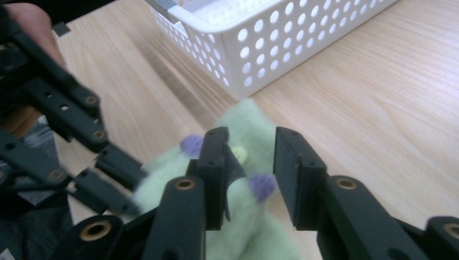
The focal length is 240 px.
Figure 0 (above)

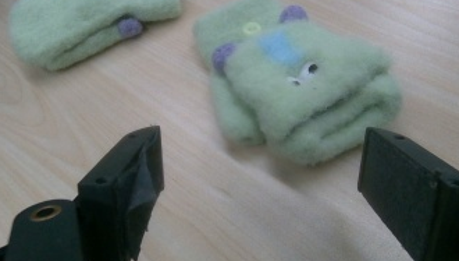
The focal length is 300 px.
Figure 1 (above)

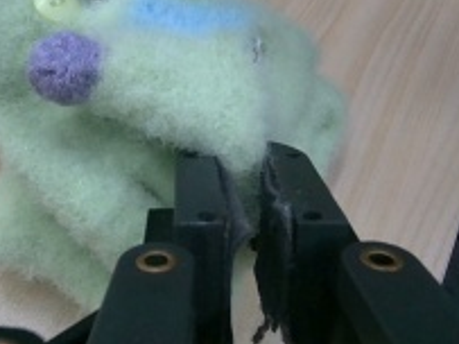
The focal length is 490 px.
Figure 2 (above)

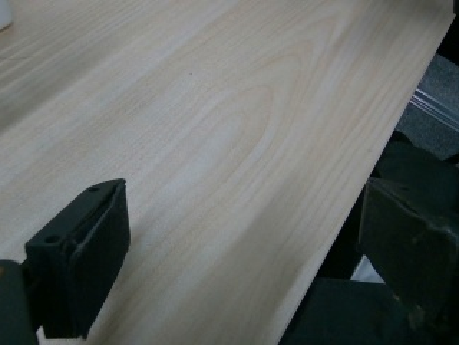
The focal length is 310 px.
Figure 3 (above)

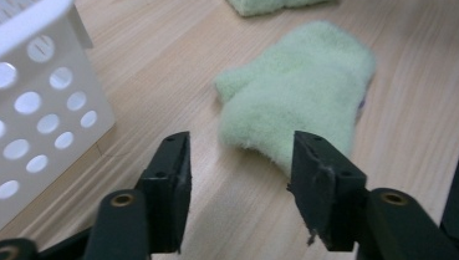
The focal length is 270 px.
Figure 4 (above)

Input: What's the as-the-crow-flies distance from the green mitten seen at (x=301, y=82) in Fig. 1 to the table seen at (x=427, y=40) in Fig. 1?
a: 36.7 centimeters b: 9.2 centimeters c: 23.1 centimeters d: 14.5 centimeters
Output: b: 9.2 centimeters
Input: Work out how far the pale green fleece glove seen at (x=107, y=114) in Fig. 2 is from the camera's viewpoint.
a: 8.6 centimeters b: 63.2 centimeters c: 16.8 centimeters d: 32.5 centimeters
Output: a: 8.6 centimeters
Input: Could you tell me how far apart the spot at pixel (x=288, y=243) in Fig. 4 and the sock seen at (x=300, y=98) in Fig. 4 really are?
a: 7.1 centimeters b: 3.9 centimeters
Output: a: 7.1 centimeters
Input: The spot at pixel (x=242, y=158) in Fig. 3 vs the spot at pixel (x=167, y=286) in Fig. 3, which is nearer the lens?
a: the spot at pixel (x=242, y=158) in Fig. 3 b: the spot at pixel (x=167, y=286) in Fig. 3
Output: b: the spot at pixel (x=167, y=286) in Fig. 3
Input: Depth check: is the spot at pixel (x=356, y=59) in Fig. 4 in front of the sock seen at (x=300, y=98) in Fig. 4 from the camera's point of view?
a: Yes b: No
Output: b: No
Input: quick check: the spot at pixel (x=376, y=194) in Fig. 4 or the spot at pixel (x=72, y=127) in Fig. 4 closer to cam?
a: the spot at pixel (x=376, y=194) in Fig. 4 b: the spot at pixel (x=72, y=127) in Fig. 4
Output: a: the spot at pixel (x=376, y=194) in Fig. 4
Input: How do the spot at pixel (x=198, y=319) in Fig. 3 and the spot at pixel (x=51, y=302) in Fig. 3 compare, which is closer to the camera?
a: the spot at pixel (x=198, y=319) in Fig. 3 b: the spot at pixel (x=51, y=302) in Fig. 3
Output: b: the spot at pixel (x=51, y=302) in Fig. 3
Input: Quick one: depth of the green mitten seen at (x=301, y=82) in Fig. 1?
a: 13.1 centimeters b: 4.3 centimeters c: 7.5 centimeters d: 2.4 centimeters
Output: a: 13.1 centimeters
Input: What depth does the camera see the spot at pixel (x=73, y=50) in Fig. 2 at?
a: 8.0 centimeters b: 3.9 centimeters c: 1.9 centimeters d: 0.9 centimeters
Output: a: 8.0 centimeters
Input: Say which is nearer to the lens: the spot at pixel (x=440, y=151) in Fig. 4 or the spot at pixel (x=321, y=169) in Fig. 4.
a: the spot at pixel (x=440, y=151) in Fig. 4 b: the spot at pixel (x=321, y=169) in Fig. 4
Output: b: the spot at pixel (x=321, y=169) in Fig. 4
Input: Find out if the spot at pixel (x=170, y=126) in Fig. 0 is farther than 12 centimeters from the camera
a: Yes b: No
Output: a: Yes
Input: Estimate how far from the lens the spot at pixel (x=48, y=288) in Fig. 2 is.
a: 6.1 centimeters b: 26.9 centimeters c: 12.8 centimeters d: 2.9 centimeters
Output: c: 12.8 centimeters
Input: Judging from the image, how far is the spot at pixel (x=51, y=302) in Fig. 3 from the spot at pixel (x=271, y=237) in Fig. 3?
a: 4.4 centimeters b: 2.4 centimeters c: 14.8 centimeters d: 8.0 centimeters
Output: d: 8.0 centimeters
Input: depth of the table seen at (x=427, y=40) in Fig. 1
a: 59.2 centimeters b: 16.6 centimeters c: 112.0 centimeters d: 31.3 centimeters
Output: b: 16.6 centimeters
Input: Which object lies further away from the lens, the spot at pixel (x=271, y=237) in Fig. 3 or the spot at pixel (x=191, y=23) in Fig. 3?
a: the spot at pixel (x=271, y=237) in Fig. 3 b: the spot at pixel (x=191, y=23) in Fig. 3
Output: b: the spot at pixel (x=191, y=23) in Fig. 3
